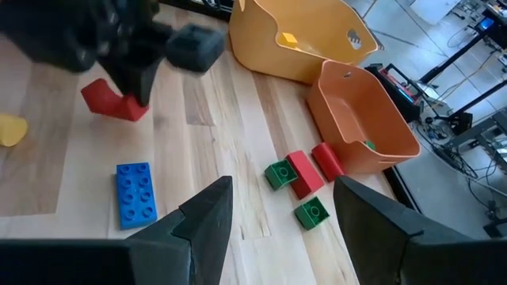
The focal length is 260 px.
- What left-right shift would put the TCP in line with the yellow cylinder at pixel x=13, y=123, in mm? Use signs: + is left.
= 237
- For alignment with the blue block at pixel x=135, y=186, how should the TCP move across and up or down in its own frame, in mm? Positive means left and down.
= 136, 75
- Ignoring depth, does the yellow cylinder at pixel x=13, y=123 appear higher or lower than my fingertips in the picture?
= higher
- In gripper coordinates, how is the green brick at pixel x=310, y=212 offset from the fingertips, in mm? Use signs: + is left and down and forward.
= -57, 145, 185
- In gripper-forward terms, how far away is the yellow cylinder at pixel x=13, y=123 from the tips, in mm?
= 128
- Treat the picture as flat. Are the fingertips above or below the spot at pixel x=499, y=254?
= above
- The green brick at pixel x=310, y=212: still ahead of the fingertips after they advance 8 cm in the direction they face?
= yes
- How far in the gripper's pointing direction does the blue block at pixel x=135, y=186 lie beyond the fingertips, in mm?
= 130
